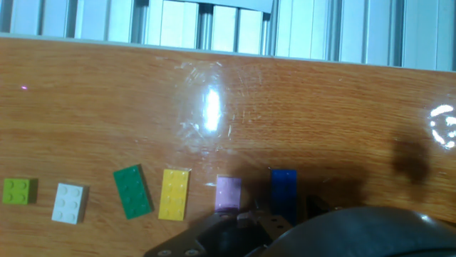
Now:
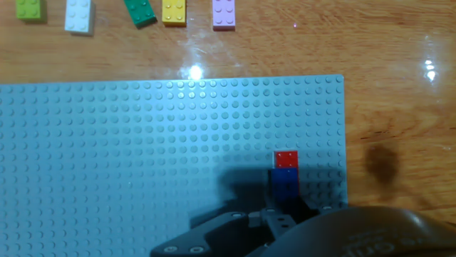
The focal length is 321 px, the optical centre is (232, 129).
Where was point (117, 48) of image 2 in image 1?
[107, 236]
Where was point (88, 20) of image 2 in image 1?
[78, 210]
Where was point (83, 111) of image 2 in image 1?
out of view
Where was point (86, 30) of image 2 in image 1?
[75, 221]
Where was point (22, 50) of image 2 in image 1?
[7, 229]
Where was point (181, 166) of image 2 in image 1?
out of view
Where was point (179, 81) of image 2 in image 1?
out of view
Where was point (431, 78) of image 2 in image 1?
out of view
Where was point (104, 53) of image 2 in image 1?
[92, 240]
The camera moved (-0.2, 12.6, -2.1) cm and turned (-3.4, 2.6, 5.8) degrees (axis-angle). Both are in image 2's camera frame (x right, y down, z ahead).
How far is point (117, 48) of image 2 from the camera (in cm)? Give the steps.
Same point in image 1: (107, 236)
Lens distortion: small
With the camera's turn undone = (107, 236) rotated by (3.4, -2.6, -5.8) degrees = (103, 230)
Disparity in y = 230 - 48 = 182 px
Pixels from centre = 230 - 129 = 101 px
Depth = (focal length × move down - pixels from centre × move ahead) / disparity = (321 × 12.6 - 101 × (-2.1)) / 182 = (4044.6 - (-212.1)) / 182 = 4256.7 / 182 = 23.4 cm
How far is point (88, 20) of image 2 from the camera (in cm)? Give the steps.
Same point in image 1: (78, 210)
Lens distortion: small
With the camera's turn undone = (78, 210) rotated by (3.4, -2.6, -5.8) degrees = (70, 208)
Disparity in y = 208 - 20 = 188 px
Pixels from centre = 208 - 129 = 79 px
Depth = (focal length × move down - pixels from centre × move ahead) / disparity = (321 × 12.6 - 79 × (-2.1)) / 188 = (4044.6 - (-165.9)) / 188 = 4210.5 / 188 = 22.4 cm
